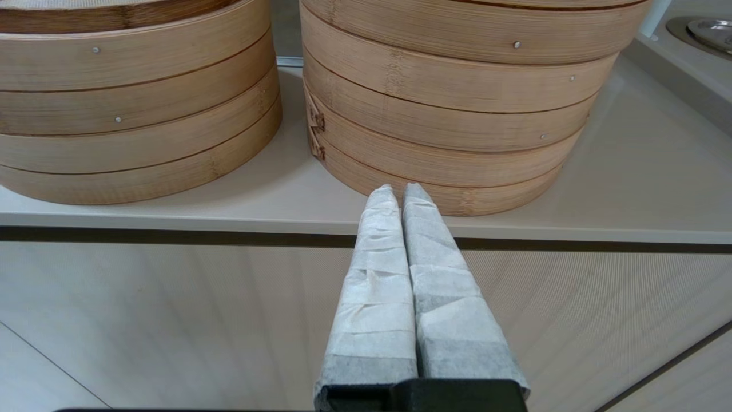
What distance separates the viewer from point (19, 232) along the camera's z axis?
312 mm
